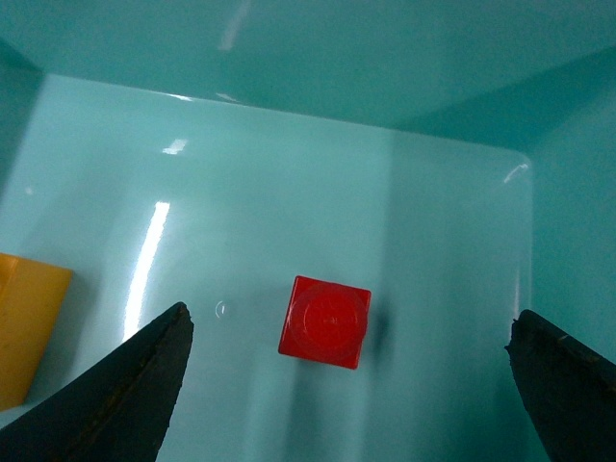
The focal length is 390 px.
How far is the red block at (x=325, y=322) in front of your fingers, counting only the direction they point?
roughly 1.2 inches
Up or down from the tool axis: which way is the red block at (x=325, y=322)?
down
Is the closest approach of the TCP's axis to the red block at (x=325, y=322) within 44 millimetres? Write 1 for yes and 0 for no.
1
